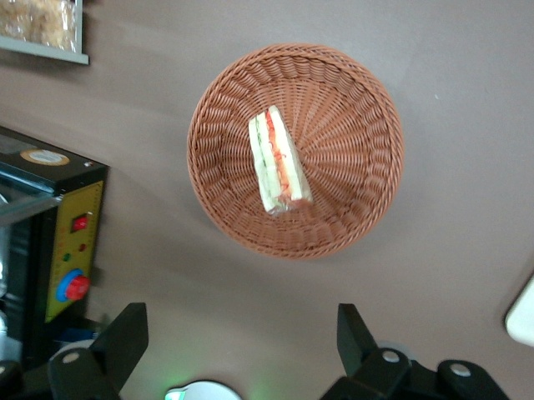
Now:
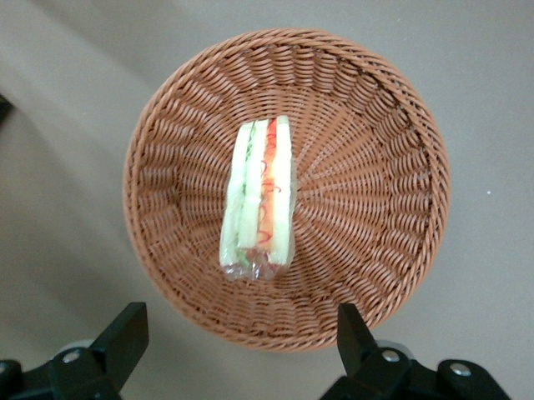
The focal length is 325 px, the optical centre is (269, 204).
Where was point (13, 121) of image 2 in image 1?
[111, 174]
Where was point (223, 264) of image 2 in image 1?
[267, 210]
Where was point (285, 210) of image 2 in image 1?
[292, 167]
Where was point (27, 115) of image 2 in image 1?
[117, 168]
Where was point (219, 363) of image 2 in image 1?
[295, 279]
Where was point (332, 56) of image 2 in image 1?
[287, 56]
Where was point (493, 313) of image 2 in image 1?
[472, 180]
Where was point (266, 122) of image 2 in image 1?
[263, 113]
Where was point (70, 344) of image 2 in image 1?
[200, 298]
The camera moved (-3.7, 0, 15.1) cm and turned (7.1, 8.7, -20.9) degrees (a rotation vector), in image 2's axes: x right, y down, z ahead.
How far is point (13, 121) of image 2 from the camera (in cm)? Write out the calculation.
Match in image 1: (111, 174)
Lens distortion: small
With the camera's turn undone = (111, 174) rotated by (-7.1, -8.7, 20.9) degrees = (65, 145)
Parallax in x = 65 - 13 = 52 px
Pixels from centre = 65 - 269 = -204 px
Depth = (focal length * move right - pixels from centre * move ahead) / parallax = (325 * (-3.7) - (-204) * 15.1) / 52 = (-1202.5 - (-3080.4)) / 52 = 1877.9 / 52 = 36.1 cm
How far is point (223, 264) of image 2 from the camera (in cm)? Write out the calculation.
Match in image 1: (267, 210)
Lens distortion: small
With the camera's turn undone = (267, 210) rotated by (-7.1, -8.7, 20.9) degrees = (209, 240)
Parallax in y = 240 - 264 = -24 px
Pixels from centre = 240 - 204 = 36 px
Depth = (focal length * move down - pixels from centre * move ahead) / parallax = (325 * 0 - 36 * 15.1) / (-24) = (0 - 543.6) / (-24) = -543.6 / (-24) = 22.7 cm
